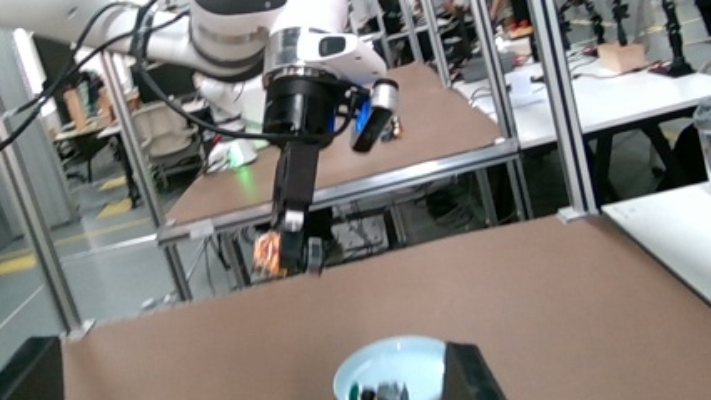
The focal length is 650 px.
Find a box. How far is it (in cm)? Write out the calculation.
Pixel: (618, 59)
Opposite edges: (600, 58), (645, 58)
Apparent size = 645 - 600 = 45 px
Actual size ≈ 18.3 cm
Distance from the camera = focal length * actual size / apparent size = 650 * 18.3 / 45 = 264.3 cm
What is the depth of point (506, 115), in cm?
202.8
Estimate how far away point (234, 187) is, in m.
2.422
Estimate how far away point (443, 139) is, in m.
2.273
